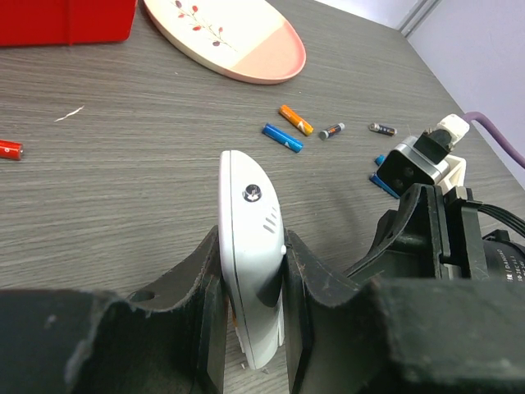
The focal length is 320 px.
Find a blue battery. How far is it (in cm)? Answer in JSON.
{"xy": [271, 130], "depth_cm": 31.6}
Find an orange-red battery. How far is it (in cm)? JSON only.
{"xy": [11, 151], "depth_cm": 19.4}
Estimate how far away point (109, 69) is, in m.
0.276
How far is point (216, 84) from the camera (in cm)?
33.0
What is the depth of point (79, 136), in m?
0.229
